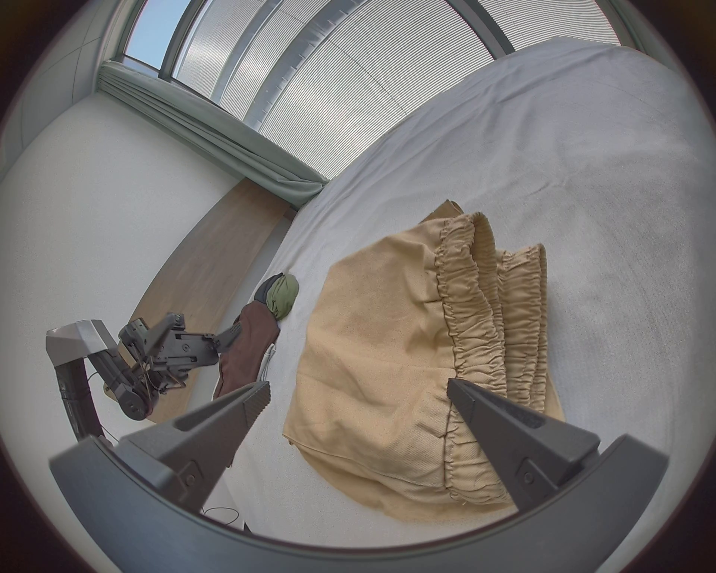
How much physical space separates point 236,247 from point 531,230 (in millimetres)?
1200

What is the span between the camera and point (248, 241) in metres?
1.031

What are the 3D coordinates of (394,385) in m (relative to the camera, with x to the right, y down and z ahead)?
(0.024, 0.064, 0.116)

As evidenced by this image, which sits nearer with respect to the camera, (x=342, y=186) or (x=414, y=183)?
(x=414, y=183)

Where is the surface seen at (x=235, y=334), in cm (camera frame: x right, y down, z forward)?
(-17.6, 6.9, 24.9)

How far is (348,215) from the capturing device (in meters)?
0.462

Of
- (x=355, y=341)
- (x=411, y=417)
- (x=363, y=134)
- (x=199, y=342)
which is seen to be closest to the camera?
(x=411, y=417)

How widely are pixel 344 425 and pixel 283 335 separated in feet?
1.056

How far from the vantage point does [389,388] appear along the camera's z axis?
117 millimetres

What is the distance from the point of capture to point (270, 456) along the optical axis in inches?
8.36

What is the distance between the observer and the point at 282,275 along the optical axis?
1.813 feet

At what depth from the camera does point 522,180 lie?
0.141m

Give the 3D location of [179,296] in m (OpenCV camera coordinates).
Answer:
(-0.827, 0.044, 0.702)

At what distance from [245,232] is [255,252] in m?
0.144

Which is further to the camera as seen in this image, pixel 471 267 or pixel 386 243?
pixel 386 243

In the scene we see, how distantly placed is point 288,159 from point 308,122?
0.256m

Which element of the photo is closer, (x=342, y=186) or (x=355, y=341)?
(x=355, y=341)

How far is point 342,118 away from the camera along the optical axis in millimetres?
883

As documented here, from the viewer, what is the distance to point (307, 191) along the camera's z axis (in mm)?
1162

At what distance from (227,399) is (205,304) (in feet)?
3.215

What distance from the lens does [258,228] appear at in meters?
1.101

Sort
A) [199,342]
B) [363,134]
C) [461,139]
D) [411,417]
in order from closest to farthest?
[411,417], [199,342], [461,139], [363,134]

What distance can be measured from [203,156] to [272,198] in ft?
2.062
